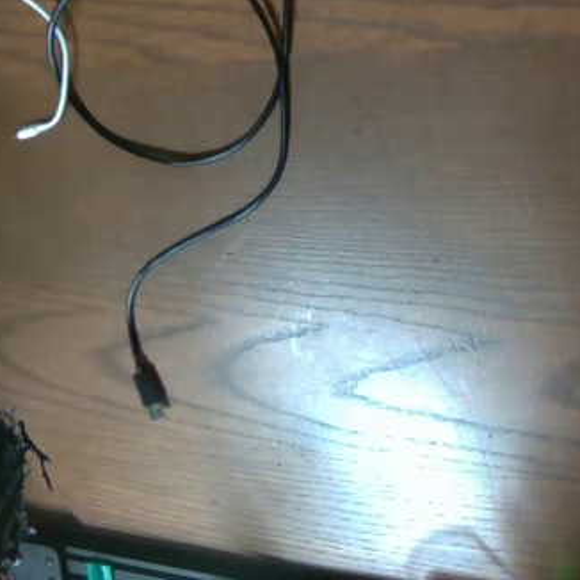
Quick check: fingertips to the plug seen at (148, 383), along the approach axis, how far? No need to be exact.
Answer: Approx. 29cm.
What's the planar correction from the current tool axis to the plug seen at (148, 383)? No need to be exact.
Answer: 12cm left and 20cm down.
